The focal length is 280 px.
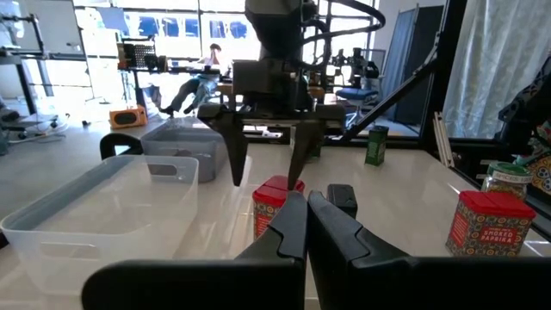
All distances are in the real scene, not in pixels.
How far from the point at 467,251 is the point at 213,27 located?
11.328 feet

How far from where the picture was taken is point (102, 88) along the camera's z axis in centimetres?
341.3

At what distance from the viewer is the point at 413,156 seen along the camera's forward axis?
73.1 centimetres

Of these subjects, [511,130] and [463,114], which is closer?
[511,130]

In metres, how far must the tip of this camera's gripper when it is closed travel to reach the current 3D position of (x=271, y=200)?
0.22

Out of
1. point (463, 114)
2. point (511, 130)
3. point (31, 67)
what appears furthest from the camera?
point (31, 67)

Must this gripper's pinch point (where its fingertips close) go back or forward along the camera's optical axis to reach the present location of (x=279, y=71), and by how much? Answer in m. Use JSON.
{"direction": "forward", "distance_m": 0.187}

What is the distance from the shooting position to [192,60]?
129.56 inches

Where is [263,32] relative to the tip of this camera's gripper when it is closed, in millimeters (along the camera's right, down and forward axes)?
(-24, -143, 162)

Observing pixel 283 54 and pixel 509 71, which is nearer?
pixel 283 54

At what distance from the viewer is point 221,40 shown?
326.6 centimetres

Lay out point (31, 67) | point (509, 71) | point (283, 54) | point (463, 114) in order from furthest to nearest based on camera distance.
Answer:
point (31, 67) > point (463, 114) > point (509, 71) > point (283, 54)

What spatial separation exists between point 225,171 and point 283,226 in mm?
535

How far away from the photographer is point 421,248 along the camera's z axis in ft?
1.28

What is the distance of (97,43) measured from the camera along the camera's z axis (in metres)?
3.25

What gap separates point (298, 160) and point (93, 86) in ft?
12.96

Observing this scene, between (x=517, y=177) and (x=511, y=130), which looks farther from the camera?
(x=511, y=130)

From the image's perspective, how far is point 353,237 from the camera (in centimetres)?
6.9

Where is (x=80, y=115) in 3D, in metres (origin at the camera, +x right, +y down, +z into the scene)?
(-2.418, -0.536, 3.387)

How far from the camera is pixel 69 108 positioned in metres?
3.45

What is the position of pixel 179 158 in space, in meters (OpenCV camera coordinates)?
(-0.174, -0.003, 0.494)

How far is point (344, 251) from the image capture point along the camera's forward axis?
62 millimetres

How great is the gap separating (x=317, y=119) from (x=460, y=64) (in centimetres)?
309.5

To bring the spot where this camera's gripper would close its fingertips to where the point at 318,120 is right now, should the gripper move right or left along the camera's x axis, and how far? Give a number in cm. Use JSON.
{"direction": "right", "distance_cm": 3.5}

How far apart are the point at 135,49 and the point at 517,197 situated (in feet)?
11.35

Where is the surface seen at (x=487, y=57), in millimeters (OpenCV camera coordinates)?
(1954, -952, 2568)

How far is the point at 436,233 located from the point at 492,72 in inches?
115.18
